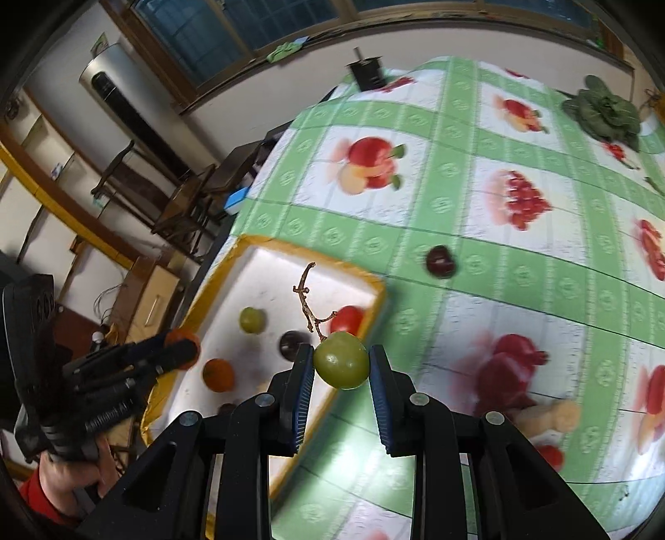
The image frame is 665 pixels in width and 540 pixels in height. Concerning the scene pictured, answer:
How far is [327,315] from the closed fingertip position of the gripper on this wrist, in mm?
110

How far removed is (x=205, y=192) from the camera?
120.1 centimetres

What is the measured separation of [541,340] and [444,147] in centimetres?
25.1

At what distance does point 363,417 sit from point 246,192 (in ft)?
1.128

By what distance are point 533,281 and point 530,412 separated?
11.3 centimetres

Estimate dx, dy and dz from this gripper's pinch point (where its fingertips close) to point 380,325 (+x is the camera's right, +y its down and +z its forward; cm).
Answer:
(3.5, -0.2, 9.0)

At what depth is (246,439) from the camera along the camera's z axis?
6.0cm

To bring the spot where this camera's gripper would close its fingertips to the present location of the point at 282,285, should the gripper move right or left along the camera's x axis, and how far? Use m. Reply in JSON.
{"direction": "left", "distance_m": 0.062}

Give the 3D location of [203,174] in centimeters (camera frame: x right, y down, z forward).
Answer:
(-81.8, -67.1, 128.5)

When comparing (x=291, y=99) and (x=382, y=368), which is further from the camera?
(x=291, y=99)

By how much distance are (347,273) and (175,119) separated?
72.87 inches

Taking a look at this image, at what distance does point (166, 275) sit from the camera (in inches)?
56.14

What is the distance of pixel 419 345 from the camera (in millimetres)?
200

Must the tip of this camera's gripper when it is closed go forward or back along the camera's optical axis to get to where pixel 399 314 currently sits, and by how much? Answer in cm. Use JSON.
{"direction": "forward", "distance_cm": 8.9}

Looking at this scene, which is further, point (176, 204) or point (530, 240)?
point (176, 204)

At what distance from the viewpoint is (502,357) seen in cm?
16.8

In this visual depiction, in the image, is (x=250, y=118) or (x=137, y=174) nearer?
(x=137, y=174)

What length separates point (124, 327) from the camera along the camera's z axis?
1199 mm

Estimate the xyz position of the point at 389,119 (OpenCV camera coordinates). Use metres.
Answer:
(0.068, -0.225, 0.289)

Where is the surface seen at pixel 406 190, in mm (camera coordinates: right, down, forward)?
(77, -109, 272)

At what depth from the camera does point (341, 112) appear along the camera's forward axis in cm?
31.5

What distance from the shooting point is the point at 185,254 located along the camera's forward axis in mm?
1495

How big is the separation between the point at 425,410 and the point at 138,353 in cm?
21.8

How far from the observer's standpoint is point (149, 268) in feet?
4.421

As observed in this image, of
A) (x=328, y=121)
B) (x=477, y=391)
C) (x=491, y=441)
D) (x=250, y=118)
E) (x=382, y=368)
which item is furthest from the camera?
(x=250, y=118)

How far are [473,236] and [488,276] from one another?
0.151ft

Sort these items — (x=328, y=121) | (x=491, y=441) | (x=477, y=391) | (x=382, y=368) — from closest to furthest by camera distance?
(x=491, y=441) < (x=382, y=368) < (x=477, y=391) < (x=328, y=121)
